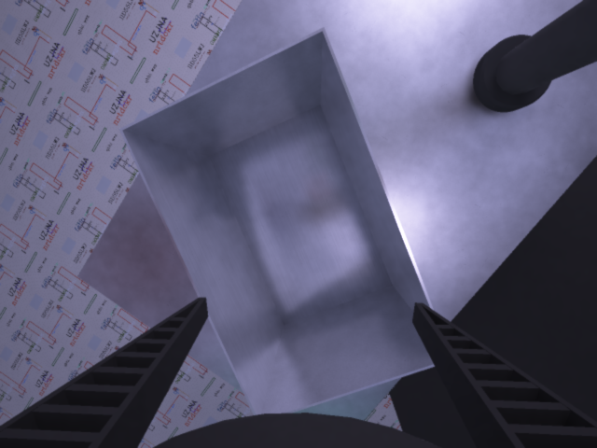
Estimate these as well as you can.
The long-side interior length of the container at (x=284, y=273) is 28.6 cm.
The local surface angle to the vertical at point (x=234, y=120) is 0°.
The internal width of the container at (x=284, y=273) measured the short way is 18.1 cm.
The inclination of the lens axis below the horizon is 82°.
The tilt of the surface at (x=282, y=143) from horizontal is 0°.
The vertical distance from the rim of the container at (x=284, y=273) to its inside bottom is 18.1 cm.
